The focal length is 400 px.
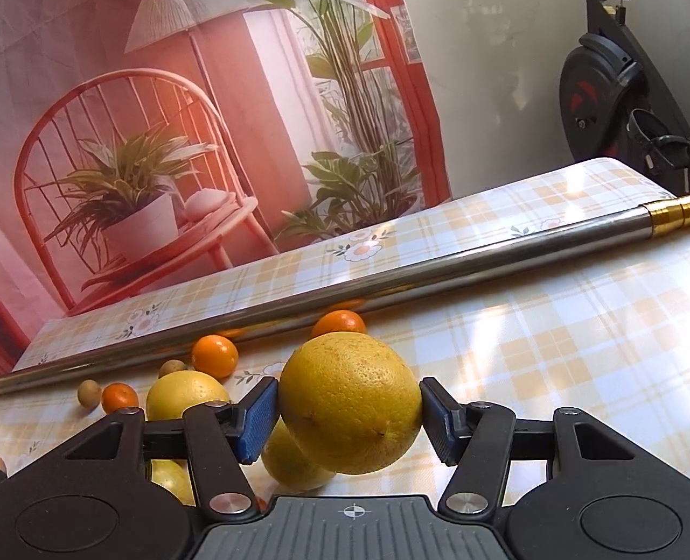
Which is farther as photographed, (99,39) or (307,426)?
(99,39)

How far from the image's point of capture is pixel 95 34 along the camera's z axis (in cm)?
47.9

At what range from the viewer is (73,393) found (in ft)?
1.209

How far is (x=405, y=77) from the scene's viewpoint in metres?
0.834

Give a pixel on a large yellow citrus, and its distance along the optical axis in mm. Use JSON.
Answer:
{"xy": [350, 402], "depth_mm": 114}

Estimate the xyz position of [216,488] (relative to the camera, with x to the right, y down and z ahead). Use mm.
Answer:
(-23, 36, 61)

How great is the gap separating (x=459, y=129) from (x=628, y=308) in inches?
45.96

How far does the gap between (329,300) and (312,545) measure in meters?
0.267

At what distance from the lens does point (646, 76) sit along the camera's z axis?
2.107 ft

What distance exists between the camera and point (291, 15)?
656 millimetres

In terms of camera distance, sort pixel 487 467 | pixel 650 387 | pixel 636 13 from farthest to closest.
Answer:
pixel 636 13
pixel 650 387
pixel 487 467

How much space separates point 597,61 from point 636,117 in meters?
0.411

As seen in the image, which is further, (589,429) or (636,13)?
(636,13)

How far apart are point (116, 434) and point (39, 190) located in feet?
2.218

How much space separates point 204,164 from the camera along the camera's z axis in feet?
2.252

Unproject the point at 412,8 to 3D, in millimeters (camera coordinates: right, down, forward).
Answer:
(205, -843, 1028)

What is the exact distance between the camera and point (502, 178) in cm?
135.2

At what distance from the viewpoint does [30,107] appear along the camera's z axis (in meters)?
0.465
